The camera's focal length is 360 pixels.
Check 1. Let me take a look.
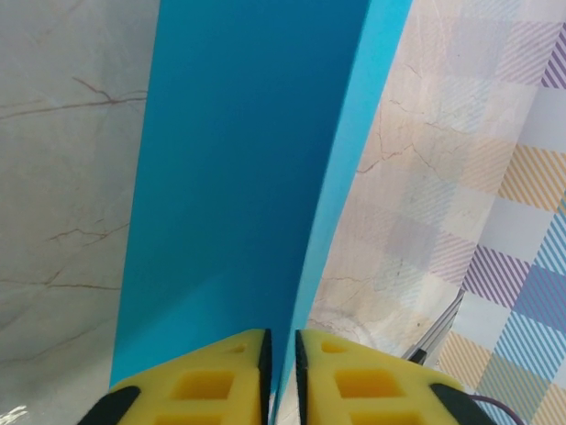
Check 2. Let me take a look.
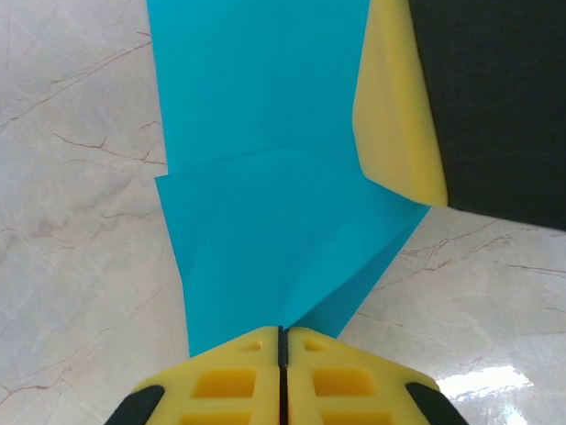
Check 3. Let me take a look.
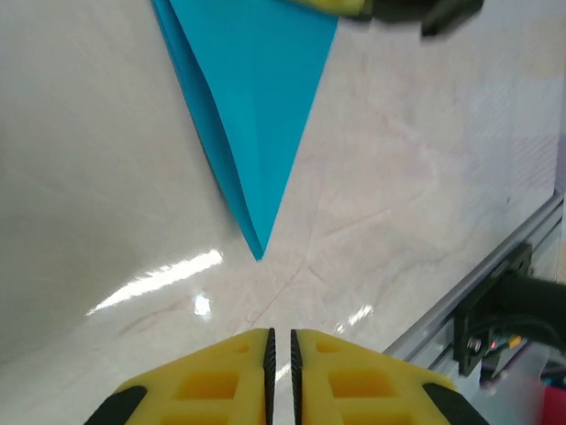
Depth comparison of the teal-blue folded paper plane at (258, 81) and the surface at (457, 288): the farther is the surface at (457, 288).
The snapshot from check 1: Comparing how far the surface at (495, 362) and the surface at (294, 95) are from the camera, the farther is the surface at (495, 362).
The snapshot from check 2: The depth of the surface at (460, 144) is 4 centimetres.
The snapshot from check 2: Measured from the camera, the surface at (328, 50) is 11 centimetres away.
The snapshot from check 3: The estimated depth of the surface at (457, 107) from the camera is 26 centimetres.
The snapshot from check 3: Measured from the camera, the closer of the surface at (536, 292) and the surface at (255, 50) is the surface at (255, 50).
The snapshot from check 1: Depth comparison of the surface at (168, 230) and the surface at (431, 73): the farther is the surface at (431, 73).
